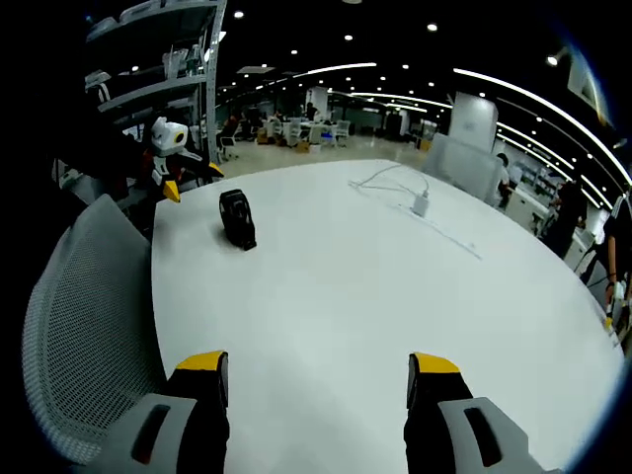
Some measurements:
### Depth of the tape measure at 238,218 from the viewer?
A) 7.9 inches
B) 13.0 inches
B)

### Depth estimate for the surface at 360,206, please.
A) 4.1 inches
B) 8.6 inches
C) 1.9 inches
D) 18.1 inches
D)

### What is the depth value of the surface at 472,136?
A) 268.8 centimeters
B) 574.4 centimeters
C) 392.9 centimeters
A)

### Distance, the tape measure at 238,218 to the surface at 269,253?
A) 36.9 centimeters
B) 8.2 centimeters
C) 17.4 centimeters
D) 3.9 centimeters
B)

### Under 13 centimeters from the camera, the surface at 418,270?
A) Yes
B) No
B)

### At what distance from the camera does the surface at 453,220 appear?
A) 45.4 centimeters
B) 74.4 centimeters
A)

